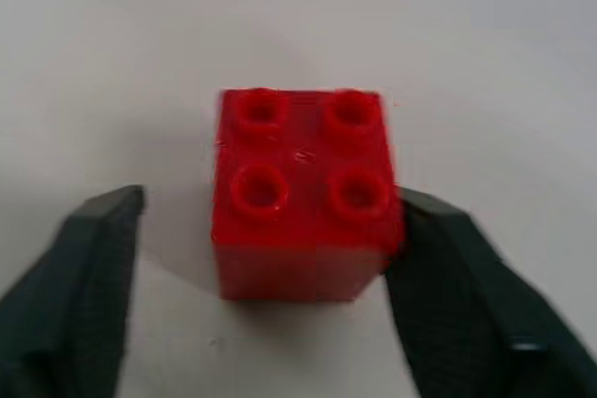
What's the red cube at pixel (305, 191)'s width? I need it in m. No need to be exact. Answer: 0.03 m.
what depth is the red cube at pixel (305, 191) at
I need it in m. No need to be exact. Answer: 0.08 m.
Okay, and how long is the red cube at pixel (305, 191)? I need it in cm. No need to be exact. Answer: 4 cm.
